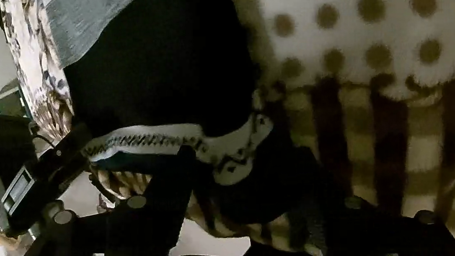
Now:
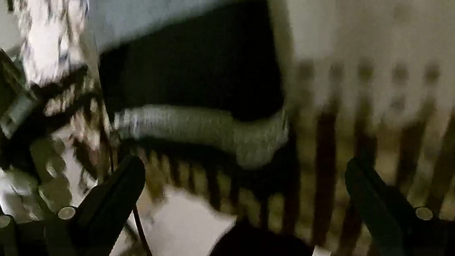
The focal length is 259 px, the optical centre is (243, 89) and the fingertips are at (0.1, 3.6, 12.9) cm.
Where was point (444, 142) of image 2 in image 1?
out of view
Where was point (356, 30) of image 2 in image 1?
out of view
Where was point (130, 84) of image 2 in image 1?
[97, 98]
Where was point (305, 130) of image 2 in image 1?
[297, 111]
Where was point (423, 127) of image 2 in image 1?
out of view
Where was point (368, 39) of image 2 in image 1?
out of view
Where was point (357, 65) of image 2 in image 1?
out of view
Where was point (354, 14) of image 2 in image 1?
out of view
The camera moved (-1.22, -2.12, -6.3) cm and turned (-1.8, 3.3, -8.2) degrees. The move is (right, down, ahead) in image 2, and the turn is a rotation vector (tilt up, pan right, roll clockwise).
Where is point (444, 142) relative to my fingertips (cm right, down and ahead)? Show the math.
Match in image 1: out of view, so can't triangulate
Depth by eye ≈ 12.1 cm
Right of the camera ≈ 12.4 cm
Down from the camera ≈ 3.2 cm
From the fingertips = (right, down, depth) - fingertips = (12.4, 3.2, 12.1) - (0.1, 3.6, 12.9) = (12.3, -0.4, -0.8) cm
Is that point where the fingertips would close? no
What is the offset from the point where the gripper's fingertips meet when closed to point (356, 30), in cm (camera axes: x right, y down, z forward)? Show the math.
Match in image 1: out of view, so can't triangulate
Depth by eye ≈ 13.4 cm
Right of the camera ≈ 6.4 cm
Down from the camera ≈ -3.3 cm
From the fingertips = (right, down, depth) - fingertips = (6.4, -3.3, 13.4) - (0.1, 3.6, 12.9) = (6.3, -6.9, 0.5) cm
Is that point where the fingertips would close? no
